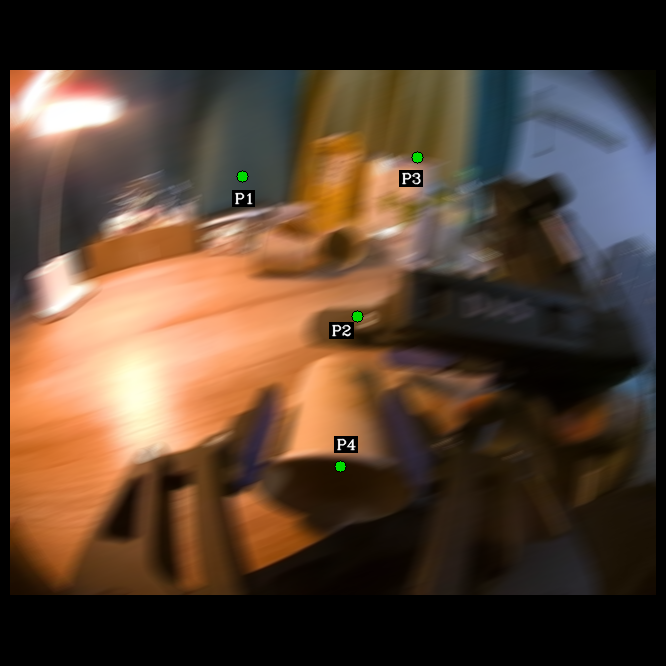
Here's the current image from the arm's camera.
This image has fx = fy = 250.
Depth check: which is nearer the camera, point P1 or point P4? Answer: Point P4
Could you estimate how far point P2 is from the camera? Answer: 11.0 cm
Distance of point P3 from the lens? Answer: 68.0 cm
